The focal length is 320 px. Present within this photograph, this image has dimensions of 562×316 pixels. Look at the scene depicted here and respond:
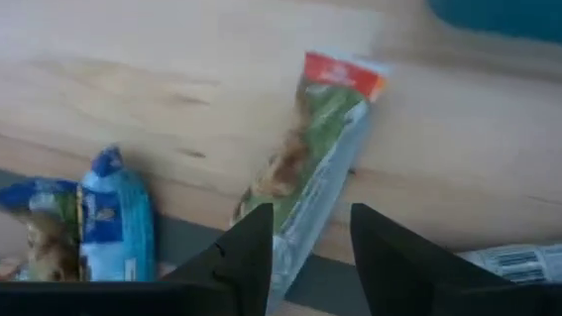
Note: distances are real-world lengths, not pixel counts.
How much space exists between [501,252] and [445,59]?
83 millimetres

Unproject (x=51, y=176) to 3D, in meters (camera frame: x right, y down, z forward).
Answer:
(-0.135, 0.011, 0.187)

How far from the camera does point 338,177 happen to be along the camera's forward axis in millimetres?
141

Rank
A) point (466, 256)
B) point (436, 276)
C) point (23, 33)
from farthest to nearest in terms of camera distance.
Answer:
point (23, 33) > point (466, 256) > point (436, 276)

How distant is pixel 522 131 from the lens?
132 millimetres

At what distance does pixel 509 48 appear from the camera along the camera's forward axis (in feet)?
0.433

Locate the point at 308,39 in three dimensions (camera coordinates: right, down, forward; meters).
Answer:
(0.013, -0.055, 0.150)

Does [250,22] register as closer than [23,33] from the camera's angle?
Yes

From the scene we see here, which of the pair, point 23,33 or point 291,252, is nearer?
point 291,252

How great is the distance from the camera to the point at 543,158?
131 millimetres

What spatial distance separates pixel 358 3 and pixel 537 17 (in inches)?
2.79

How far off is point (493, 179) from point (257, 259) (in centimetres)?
11.5

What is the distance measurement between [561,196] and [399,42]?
9.2cm

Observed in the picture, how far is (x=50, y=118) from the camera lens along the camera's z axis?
7.30 inches

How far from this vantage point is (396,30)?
5.57 inches

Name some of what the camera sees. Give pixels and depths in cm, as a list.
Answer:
- blue bar (113, 223): 15.5 cm

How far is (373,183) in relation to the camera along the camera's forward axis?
0.147 m

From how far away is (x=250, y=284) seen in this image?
0.067 m
